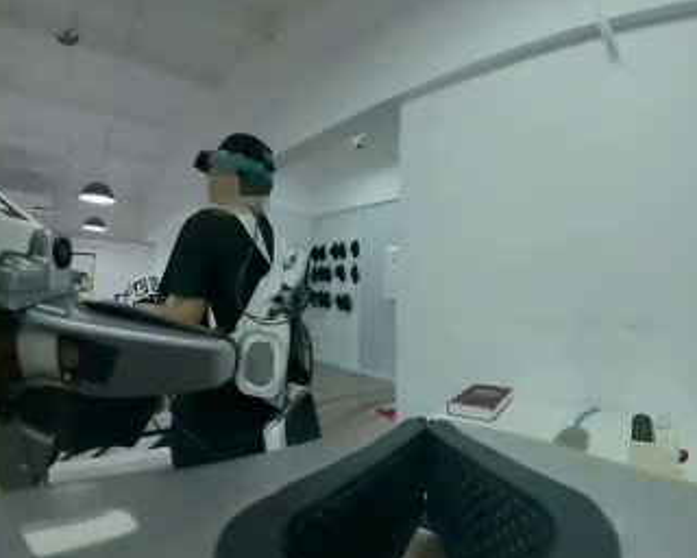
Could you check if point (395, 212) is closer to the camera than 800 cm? Yes.
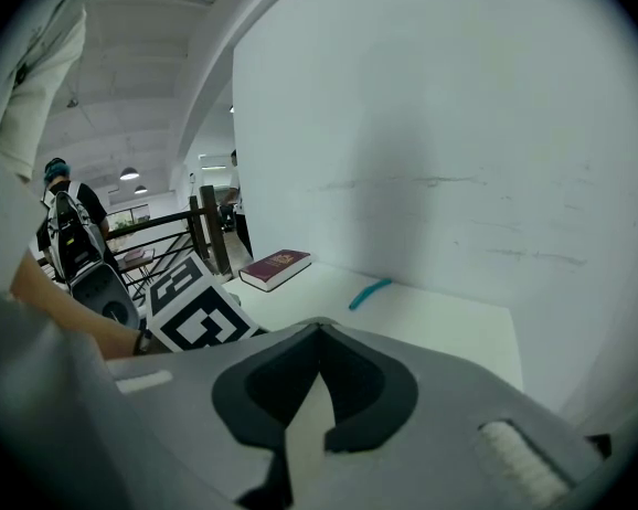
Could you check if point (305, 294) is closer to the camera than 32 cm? No.
